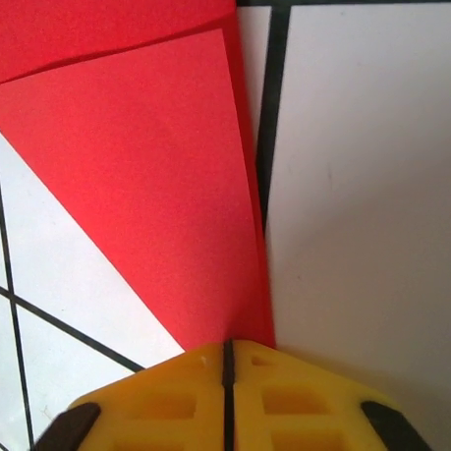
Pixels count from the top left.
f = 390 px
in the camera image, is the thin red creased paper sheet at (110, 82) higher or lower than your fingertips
higher
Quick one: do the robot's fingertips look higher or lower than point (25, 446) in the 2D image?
higher
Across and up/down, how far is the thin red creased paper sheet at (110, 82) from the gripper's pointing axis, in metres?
left: 0.028 m / up: 0.061 m
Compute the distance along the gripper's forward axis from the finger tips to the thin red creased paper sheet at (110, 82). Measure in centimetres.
2.6 cm
